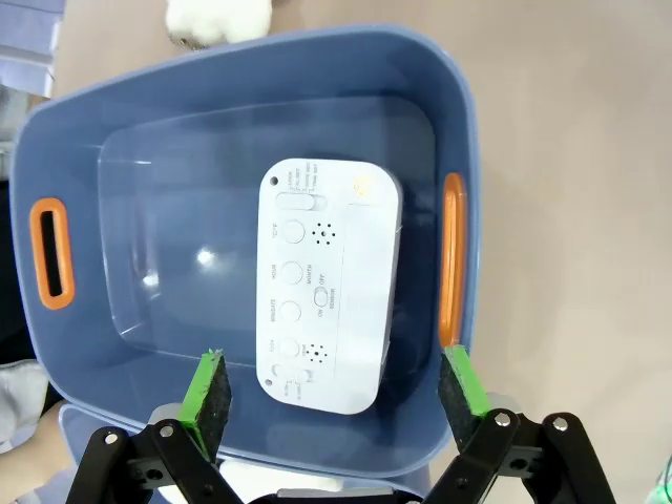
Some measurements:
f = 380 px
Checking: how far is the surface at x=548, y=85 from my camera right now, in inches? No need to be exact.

The surface at x=548, y=85 sits about 8 in away.

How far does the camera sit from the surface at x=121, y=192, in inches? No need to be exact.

Maybe 10 in.

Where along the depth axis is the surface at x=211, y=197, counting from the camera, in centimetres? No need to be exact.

Looks like 25 cm.

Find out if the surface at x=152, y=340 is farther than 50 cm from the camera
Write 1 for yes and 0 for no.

0

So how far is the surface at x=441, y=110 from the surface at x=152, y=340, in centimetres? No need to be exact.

~27 cm

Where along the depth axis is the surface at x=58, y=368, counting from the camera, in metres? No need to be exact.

Roughly 0.22 m.

